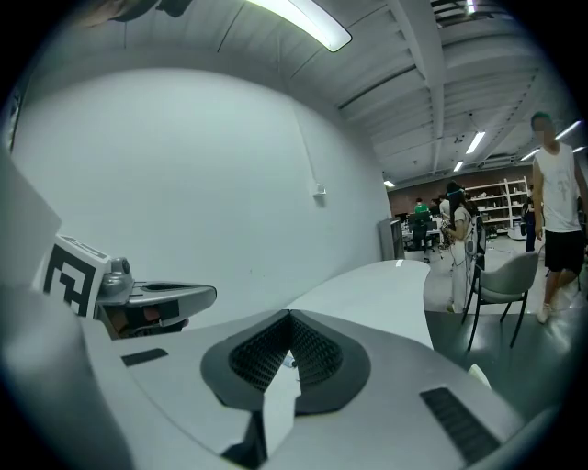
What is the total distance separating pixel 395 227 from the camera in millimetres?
1596

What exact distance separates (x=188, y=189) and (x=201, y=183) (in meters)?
0.06

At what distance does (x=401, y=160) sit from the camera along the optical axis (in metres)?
2.83

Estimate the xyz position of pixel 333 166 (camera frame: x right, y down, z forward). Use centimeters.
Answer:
(33.4, -59.8, 101.4)

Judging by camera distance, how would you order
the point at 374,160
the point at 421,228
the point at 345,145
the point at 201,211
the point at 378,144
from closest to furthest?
the point at 201,211 < the point at 345,145 < the point at 374,160 < the point at 378,144 < the point at 421,228

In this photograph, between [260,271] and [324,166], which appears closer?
[260,271]

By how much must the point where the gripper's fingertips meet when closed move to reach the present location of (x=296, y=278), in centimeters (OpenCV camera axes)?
(3.2, 14.2, 60.0)

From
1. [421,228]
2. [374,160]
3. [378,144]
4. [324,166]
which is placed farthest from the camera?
[421,228]

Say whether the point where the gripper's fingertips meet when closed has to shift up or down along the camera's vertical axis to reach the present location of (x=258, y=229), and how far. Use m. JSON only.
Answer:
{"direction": "up", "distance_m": 0.102}

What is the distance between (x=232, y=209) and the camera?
0.54 metres

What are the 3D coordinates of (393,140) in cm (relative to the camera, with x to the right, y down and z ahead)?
(204.2, -200.5, 204.9)

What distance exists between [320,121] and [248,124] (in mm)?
766

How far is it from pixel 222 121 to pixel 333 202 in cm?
84.2

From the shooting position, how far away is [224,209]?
0.52 m

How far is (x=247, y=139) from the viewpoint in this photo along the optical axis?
58.6 cm

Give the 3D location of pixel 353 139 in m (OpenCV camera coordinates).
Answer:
(0.748, -1.226, 1.386)

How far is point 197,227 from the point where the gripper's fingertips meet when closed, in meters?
0.49

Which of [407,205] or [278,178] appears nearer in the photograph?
[278,178]

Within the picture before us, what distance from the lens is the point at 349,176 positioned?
1.17 m

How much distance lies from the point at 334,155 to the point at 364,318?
1196 millimetres

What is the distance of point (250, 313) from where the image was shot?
0.54 metres

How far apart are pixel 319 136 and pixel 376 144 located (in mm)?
2236

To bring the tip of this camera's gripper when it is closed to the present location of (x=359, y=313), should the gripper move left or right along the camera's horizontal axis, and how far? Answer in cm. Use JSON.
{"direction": "right", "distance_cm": 26.4}

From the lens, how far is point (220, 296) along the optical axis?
1.558 feet

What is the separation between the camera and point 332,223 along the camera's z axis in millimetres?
930

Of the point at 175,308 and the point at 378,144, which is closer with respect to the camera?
the point at 175,308

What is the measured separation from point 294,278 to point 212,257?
1.322 feet
